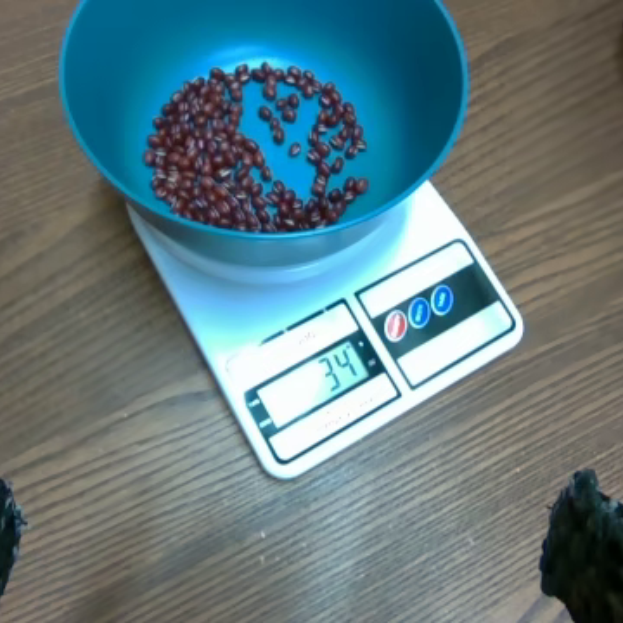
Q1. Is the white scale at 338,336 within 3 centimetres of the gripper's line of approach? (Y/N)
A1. N

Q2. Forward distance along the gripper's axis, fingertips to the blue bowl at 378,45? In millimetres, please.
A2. approx. 240 millimetres

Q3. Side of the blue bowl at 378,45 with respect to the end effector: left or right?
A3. right

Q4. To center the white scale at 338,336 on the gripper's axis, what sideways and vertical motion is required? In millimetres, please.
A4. right 22 millimetres and down 59 millimetres

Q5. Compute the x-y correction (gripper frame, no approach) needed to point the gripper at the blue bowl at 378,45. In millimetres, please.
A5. right 43 millimetres and up 69 millimetres

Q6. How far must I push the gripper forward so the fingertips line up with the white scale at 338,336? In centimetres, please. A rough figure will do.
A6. approx. 17 centimetres

